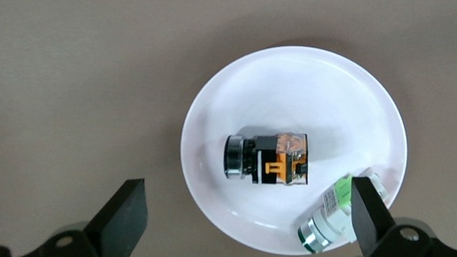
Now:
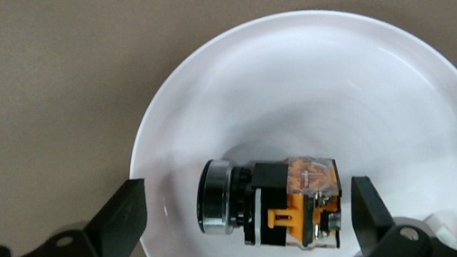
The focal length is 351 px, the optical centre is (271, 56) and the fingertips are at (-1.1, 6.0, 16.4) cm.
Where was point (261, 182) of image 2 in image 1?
[261, 147]
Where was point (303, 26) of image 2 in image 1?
[285, 54]
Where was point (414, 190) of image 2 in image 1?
[356, 151]
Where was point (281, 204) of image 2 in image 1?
[273, 160]
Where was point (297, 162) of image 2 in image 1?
[283, 136]
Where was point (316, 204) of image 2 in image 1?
[293, 159]
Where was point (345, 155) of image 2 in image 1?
[313, 130]
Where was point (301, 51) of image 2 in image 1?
[284, 68]
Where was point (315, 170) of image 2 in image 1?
[294, 140]
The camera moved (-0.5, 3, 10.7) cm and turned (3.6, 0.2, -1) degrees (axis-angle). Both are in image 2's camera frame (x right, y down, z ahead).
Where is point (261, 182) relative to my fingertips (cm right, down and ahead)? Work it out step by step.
In image 1: (261, 147)
Lens distortion: small
Corrected for the turn = (261, 147) rotated by (-3.6, -0.2, 1) degrees = (258, 171)
Shift in y = 171 - 182 = -11 px
Pixels from centre = 171 - 56 = 115 px
Depth = (focal length * move down - pixels from centre * move ahead) / shift = (351 * 3 - 115 * 10.7) / (-11) = (1053 - 1230.5) / (-11) = -177.5 / (-11) = 16.1 cm
Right of the camera = (x - centre x) * depth / focal length = (261 - 271) * 16.1 / 351 = -0.5 cm
Down from the camera = (y - centre y) * depth / focal length = (182 - 56) * 16.1 / 351 = 5.8 cm
From the fingertips = (right, down, depth) - fingertips = (-0.5, 5.8, 16.1) - (-1.1, 6.0, 16.4) = (0.6, -0.2, -0.3) cm
Is that point where the fingertips would close? yes
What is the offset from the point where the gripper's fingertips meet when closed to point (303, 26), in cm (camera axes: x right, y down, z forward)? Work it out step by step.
In image 1: (285, 54)
Lens distortion: small
Corrected for the turn = (285, 54) rotated by (-3.6, -0.2, 1) degrees = (284, 76)
Shift in y = 76 - 26 = 50 px
Pixels from centre = 76 - 56 = 20 px
Depth = (focal length * move down - pixels from centre * move ahead) / shift = (351 * 3 - 20 * 10.7) / 50 = (1053 - 214) / 50 = 839 / 50 = 16.8 cm
Right of the camera = (x - centre x) * depth / focal length = (303 - 271) * 16.8 / 351 = 1.5 cm
Down from the camera = (y - centre y) * depth / focal length = (26 - 56) * 16.8 / 351 = -1.4 cm
From the fingertips = (right, down, depth) - fingertips = (1.5, -1.4, 16.8) - (-1.1, 6.0, 16.4) = (2.6, -7.4, 0.4) cm
Is that point where the fingertips would close? no
